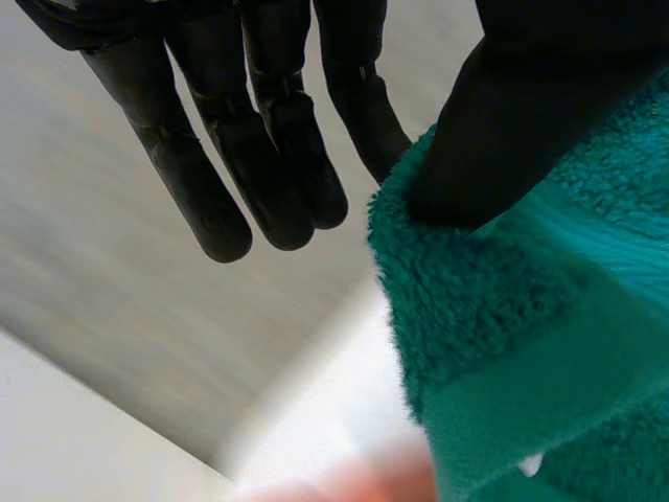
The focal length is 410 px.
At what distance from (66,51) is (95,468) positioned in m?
0.468

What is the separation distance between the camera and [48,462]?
396 mm

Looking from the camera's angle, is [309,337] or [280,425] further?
[309,337]

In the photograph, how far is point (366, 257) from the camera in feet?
2.051

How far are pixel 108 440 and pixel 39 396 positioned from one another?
0.294 ft

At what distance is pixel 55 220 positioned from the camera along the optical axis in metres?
0.495

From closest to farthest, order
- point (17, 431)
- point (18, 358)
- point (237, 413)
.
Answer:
point (17, 431) → point (18, 358) → point (237, 413)

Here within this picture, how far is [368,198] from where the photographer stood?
2.009ft

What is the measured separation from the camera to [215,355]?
57.8 centimetres

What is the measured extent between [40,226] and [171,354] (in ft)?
0.742

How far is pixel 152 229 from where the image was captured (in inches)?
20.83

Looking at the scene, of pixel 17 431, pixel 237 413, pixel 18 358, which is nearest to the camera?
pixel 17 431

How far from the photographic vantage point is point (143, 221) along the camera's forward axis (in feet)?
1.721

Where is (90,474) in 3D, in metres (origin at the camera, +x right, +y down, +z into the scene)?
(-0.253, 0.227, 0.419)

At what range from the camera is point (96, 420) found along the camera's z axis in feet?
1.583

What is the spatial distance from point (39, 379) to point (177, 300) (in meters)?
0.174

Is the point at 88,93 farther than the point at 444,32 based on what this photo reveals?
No

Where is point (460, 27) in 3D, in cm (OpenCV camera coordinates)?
(19.0, -34.5, 61.9)

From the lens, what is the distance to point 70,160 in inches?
19.31

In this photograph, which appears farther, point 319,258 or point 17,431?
point 319,258

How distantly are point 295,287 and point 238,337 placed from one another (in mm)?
107

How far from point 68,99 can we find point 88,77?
35mm

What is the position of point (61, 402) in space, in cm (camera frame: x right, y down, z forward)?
(-31.5, 17.0, 46.7)
